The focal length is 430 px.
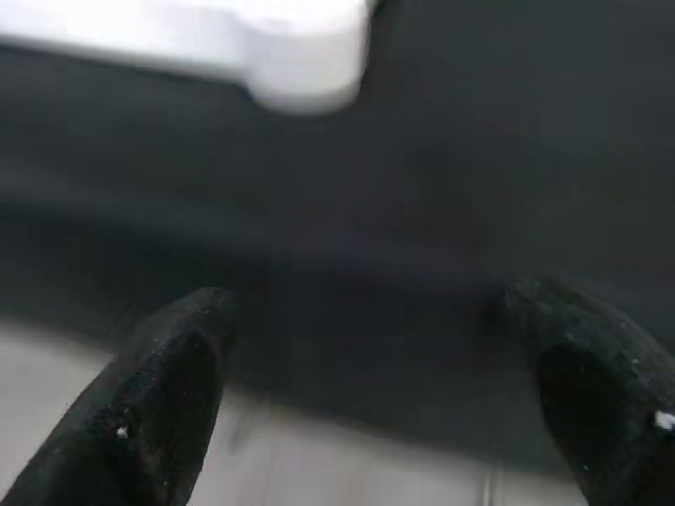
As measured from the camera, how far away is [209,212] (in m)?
0.125

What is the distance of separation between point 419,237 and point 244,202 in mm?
52

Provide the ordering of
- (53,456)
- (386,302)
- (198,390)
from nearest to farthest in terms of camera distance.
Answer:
(53,456) < (198,390) < (386,302)

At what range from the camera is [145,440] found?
0.200 ft

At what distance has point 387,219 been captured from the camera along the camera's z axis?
0.400ft

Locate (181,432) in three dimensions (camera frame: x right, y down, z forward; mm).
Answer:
(-26, 30, 71)

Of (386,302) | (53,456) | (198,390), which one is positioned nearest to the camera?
(53,456)

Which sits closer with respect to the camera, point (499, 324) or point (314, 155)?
point (499, 324)

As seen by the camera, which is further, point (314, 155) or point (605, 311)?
point (314, 155)

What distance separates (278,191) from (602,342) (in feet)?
0.307

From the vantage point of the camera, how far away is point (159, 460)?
2.52 inches

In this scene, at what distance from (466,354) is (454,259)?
0.024 meters

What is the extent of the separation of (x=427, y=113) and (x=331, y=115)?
0.036 m

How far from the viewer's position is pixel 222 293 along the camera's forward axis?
9.6 centimetres

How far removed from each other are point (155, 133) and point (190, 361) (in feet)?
0.354

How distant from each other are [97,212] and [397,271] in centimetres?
9.0

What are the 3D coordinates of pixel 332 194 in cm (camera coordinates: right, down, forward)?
(-0.2, -1.7, 13.0)

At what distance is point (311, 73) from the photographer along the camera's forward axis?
156 millimetres

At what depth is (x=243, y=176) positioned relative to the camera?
5.37 inches

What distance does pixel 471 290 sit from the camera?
0.105 metres

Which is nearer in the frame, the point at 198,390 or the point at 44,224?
the point at 198,390

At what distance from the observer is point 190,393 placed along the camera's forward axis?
7.4 centimetres

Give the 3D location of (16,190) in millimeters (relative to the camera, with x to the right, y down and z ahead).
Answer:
(-102, -19, 134)
